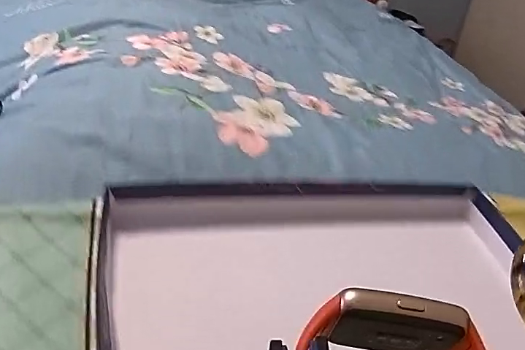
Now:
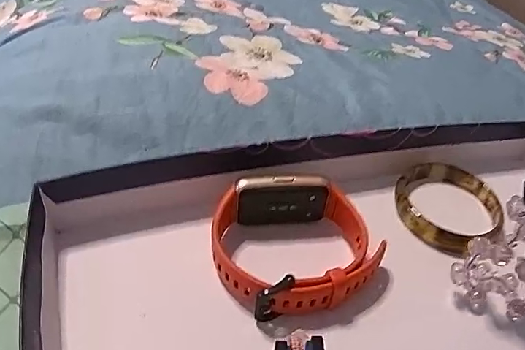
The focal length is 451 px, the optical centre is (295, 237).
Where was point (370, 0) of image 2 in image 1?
[368, 72]
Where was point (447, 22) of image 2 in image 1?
[435, 97]
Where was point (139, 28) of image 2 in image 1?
[168, 80]
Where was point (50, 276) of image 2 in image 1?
[109, 256]
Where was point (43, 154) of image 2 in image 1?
[86, 173]
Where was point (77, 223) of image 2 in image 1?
[127, 218]
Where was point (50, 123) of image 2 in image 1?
[92, 148]
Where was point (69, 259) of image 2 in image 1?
[119, 241]
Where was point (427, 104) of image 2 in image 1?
[399, 168]
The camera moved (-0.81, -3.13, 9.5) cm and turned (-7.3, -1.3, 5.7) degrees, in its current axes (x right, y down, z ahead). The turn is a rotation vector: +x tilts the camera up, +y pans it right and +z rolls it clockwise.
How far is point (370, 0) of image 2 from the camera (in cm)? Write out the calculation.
Match in image 1: (368, 72)
Lens distortion: too large to triangulate
Estimated depth ≈ 80.4 cm
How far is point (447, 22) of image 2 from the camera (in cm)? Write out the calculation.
Match in image 1: (435, 97)
Lens distortion: too large to triangulate
Estimated depth ≈ 78.4 cm
